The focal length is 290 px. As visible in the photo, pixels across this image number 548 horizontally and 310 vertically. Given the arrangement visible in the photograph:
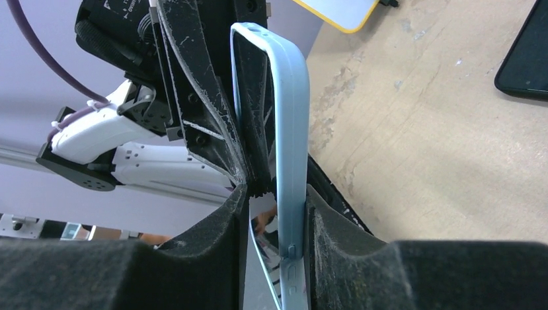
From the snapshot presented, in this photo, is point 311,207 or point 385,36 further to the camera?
point 385,36

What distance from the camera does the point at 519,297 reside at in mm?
30

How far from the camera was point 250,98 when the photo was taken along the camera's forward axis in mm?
164

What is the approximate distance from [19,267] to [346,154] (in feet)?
1.477

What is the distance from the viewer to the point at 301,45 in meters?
0.702

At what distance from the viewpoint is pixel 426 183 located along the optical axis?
316 millimetres

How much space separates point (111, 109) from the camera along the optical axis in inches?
13.48

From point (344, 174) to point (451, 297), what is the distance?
0.431 metres

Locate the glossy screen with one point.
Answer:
(264, 234)

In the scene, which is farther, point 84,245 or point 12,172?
point 12,172

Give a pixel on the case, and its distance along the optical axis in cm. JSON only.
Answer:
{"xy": [291, 116], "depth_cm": 9.3}

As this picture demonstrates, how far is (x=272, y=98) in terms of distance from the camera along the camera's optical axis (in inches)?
6.46

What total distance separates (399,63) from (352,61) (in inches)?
4.83

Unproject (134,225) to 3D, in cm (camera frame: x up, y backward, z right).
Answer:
(-24.8, -100.2, -48.7)

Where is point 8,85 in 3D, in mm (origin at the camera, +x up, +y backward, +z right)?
(145, -609, -557)

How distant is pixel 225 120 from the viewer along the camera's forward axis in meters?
0.159

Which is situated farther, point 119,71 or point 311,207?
point 119,71

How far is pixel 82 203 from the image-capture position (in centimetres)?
90.2

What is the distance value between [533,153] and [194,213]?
926 millimetres
